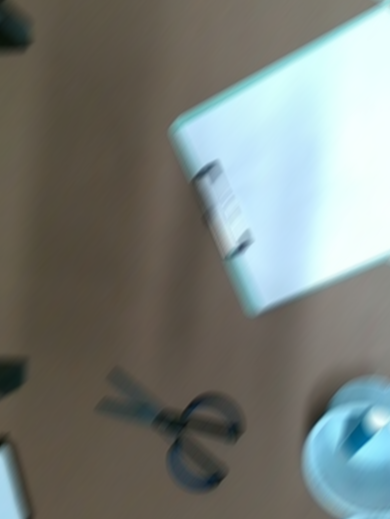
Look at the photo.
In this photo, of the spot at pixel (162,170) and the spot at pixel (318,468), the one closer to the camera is the spot at pixel (318,468).
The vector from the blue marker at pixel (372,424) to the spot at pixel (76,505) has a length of 381 mm.
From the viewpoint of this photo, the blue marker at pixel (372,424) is 385 mm away.
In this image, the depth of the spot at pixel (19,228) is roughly 630 mm.
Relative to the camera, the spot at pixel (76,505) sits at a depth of 607 mm.
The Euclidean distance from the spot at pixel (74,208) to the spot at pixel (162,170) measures 115 mm.
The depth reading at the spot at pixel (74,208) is 604 mm.
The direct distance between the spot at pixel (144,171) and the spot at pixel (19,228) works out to 175 mm.
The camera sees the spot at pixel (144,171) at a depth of 574 mm.
